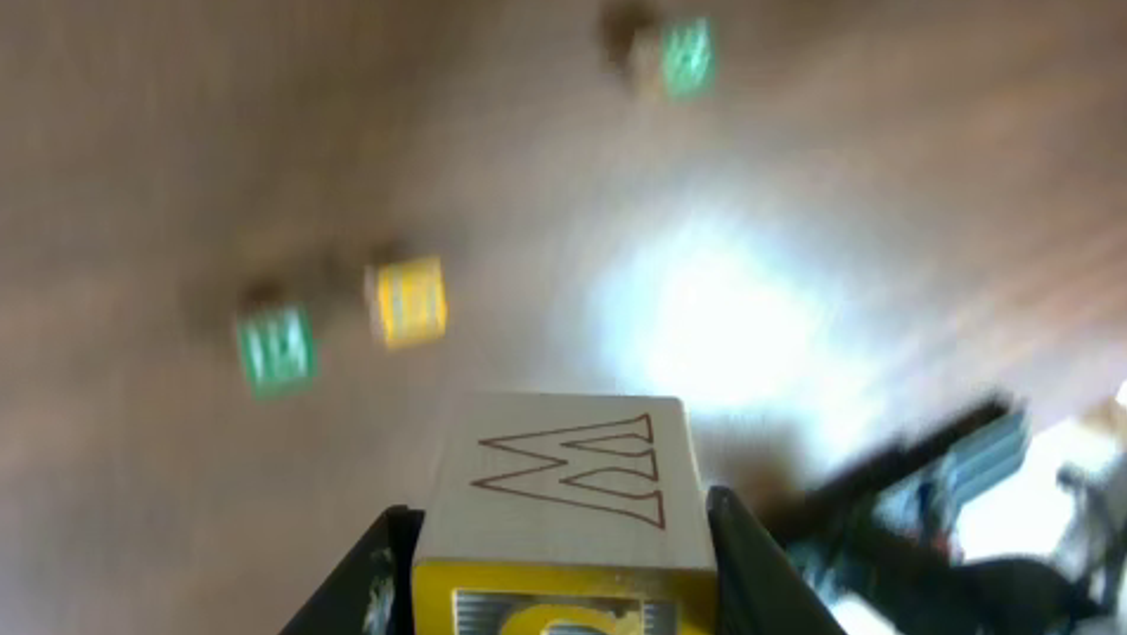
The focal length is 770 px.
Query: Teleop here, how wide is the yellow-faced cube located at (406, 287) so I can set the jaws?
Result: 4cm
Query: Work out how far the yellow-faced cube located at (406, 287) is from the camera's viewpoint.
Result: 37cm
